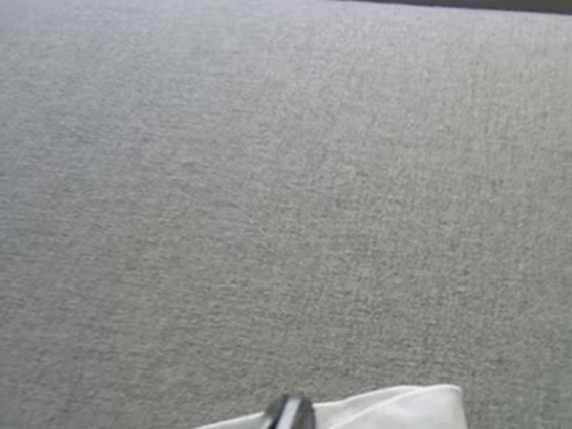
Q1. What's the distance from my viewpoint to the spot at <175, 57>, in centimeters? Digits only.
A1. 24.0

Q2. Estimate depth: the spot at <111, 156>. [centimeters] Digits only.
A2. 20.7

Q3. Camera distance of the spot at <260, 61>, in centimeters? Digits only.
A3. 23.2

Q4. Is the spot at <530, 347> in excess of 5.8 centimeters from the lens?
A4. Yep.

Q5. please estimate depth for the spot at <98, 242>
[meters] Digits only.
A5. 0.184

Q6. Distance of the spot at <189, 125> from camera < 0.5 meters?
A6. Yep.

